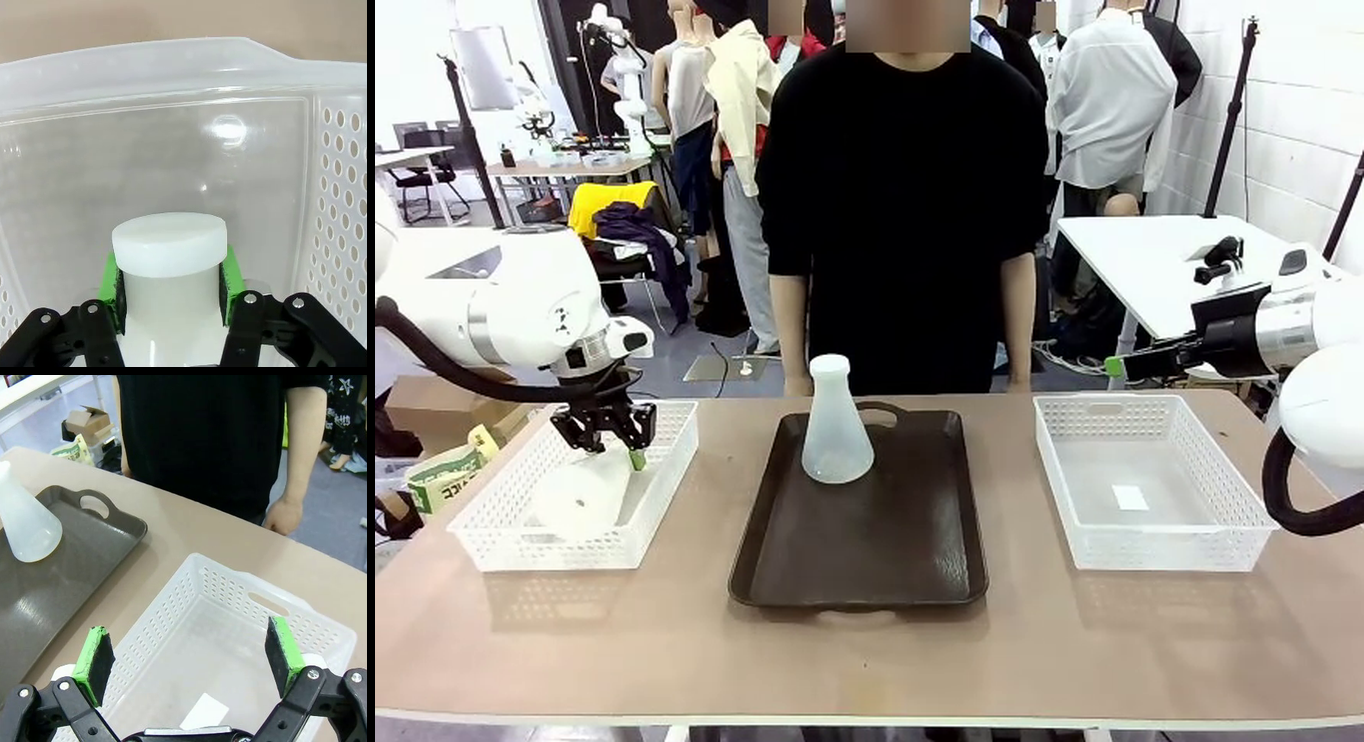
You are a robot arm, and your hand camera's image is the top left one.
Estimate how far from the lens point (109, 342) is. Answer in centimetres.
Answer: 8.6 cm
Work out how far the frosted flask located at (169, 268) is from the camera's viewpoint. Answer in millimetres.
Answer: 122 mm
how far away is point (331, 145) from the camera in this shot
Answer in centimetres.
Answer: 14.6 cm
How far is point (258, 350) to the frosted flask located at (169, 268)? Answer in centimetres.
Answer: 5.0 cm
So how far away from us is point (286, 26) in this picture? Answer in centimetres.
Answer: 14.2 cm
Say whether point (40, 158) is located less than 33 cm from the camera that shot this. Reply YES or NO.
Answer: YES
